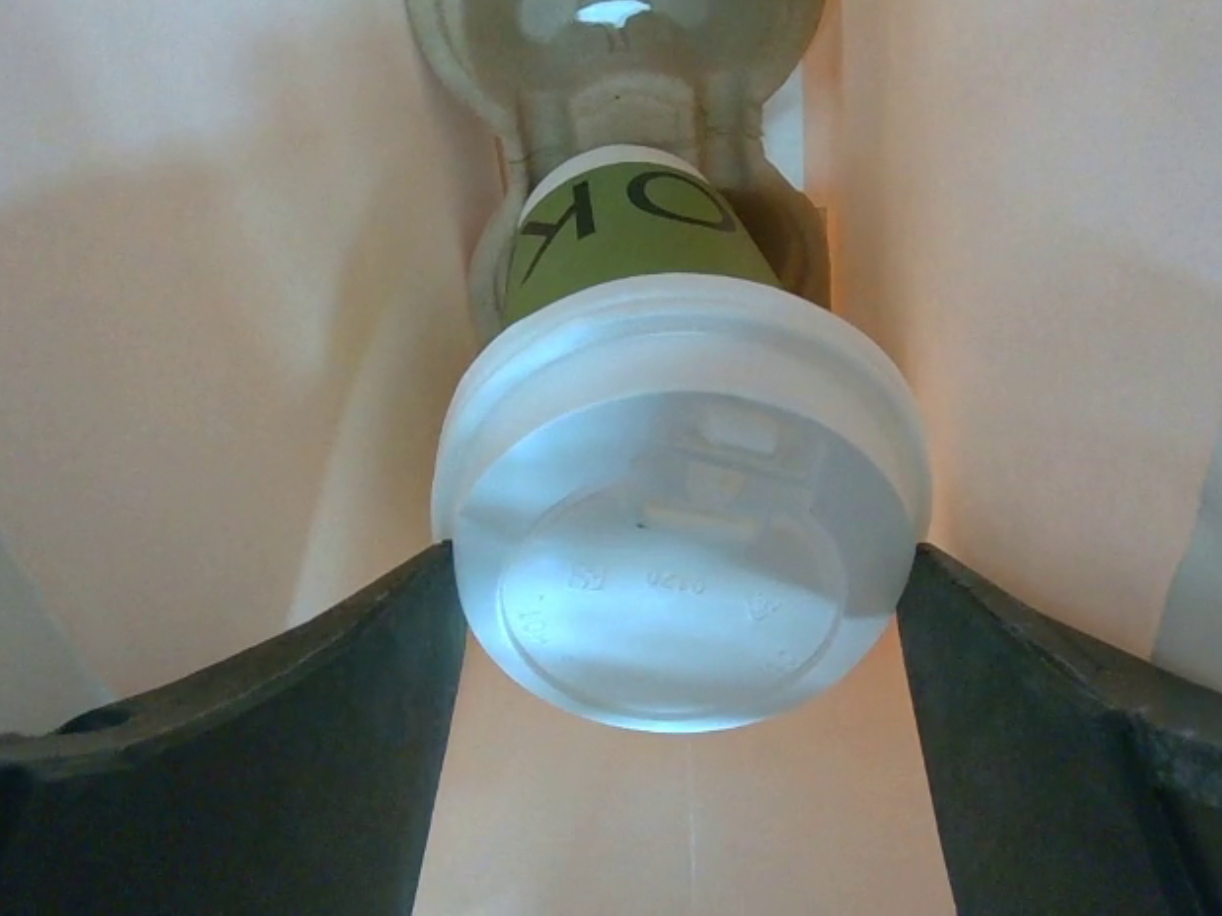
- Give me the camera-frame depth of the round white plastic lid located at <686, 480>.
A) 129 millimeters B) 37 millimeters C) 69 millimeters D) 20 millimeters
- A) 129 millimeters
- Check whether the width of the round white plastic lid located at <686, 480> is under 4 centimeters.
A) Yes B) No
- B) No
